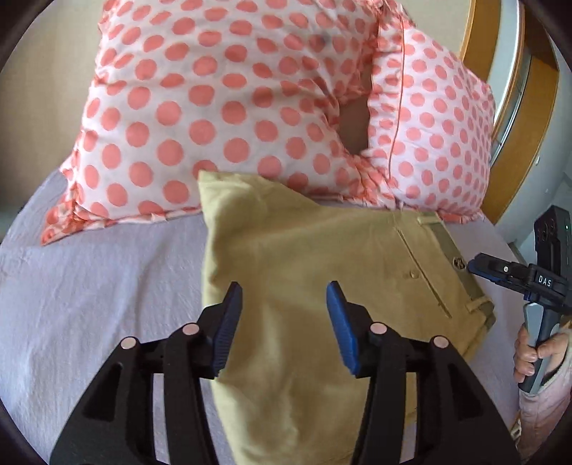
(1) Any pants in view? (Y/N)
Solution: Y
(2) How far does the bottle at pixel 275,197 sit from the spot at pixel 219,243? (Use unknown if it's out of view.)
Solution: unknown
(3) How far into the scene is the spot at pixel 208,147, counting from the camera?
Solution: 20.8 centimetres
